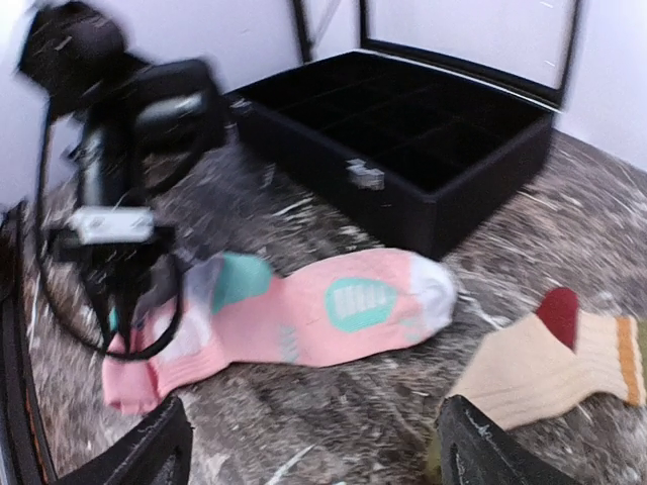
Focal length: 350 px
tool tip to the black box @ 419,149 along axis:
253 millimetres
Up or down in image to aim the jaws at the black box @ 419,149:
Up
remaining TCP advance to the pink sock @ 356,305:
131 millimetres
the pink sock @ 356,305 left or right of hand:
Right
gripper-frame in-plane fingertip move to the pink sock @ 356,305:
28 millimetres to the right, 52 millimetres down
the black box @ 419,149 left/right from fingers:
97 millimetres to the right
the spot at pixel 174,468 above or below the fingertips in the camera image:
Below
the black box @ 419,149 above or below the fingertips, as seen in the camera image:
Above
